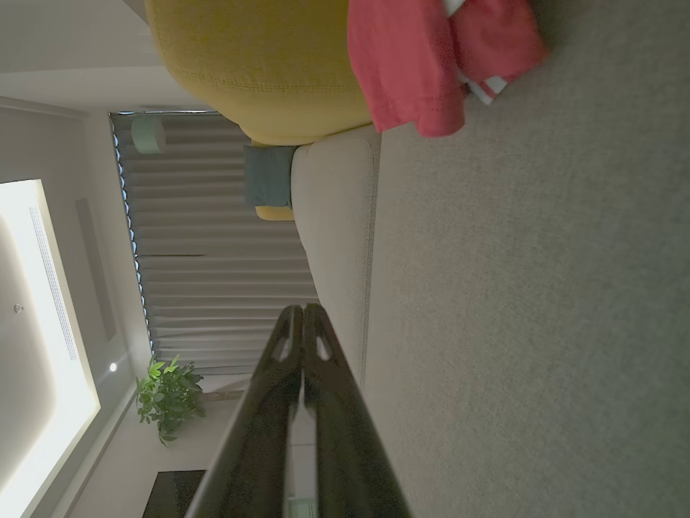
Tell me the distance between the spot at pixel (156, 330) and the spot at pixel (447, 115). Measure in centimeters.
Looks like 442.3 cm.
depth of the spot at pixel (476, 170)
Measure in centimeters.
About 20.7 cm from the camera.
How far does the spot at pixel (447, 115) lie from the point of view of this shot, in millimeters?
That's 173 mm.
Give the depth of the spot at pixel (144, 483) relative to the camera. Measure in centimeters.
Maybe 258.6 cm.
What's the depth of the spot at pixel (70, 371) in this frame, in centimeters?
Depth: 259.6 cm.
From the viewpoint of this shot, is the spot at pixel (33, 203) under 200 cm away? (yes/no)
no
